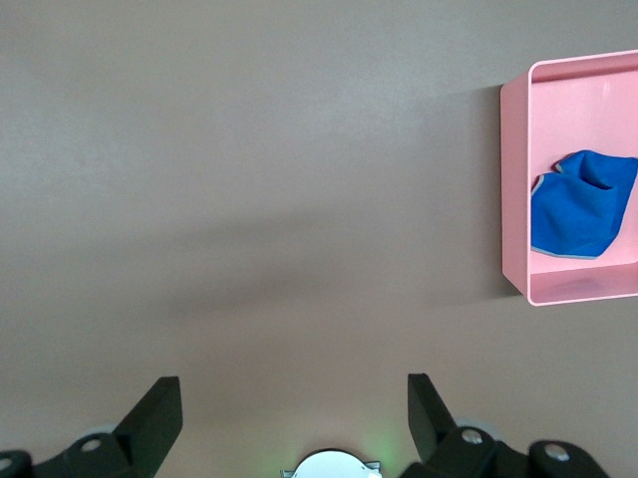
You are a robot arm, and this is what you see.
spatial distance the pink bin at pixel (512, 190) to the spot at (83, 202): 66 cm
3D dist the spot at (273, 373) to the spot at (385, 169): 40 cm
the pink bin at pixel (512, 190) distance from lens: 55 cm
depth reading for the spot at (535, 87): 56 cm
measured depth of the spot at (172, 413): 14 cm
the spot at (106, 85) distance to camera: 57 cm
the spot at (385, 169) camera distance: 59 cm
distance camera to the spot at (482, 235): 62 cm
